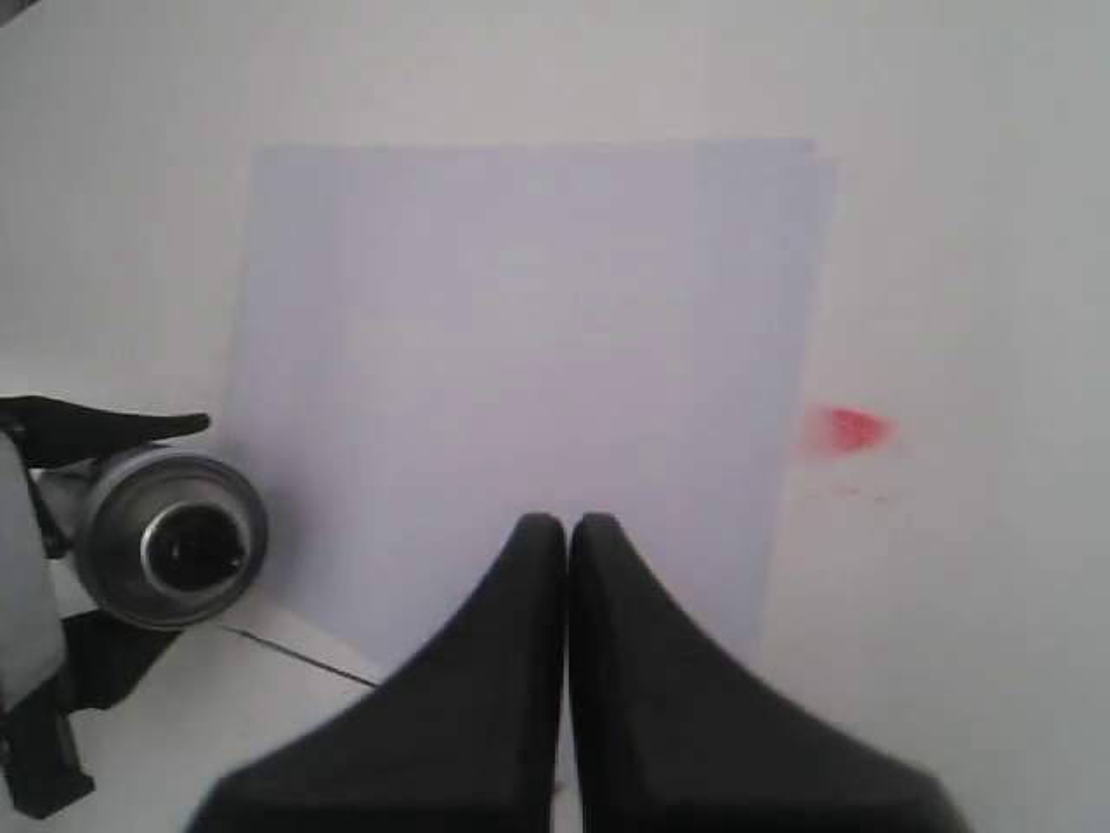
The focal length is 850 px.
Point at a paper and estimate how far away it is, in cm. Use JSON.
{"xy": [519, 330], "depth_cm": 30.7}
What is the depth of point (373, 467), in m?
0.352
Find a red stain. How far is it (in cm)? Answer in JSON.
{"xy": [845, 429], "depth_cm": 23.3}
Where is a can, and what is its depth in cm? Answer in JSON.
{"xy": [103, 519], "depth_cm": 29.2}
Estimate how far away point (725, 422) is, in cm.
25.5
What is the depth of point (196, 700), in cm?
41.9
